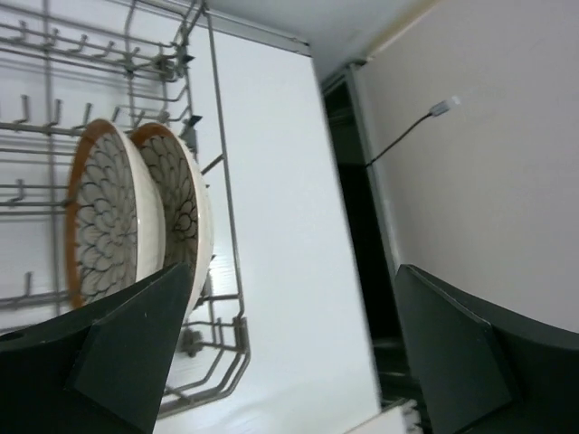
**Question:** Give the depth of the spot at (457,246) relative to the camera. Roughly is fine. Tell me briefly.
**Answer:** The camera is separated from the spot at (457,246) by 72 centimetres.

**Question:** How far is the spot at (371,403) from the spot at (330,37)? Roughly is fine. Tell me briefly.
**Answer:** Between the spot at (371,403) and the spot at (330,37), the distance is 75 centimetres.

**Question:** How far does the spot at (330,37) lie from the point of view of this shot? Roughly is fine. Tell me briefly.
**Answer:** Along the camera's viewing axis, the spot at (330,37) is 79 centimetres out.

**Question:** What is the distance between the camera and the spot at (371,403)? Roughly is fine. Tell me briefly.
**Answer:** From the lens, the spot at (371,403) is about 62 centimetres away.

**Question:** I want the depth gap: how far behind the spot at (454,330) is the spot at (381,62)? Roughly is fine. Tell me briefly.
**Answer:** The difference in camera distance, the spot at (381,62) minus the spot at (454,330), is 75 centimetres.

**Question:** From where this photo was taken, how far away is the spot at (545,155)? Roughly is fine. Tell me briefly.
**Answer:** The spot at (545,155) sits 60 centimetres from the camera.

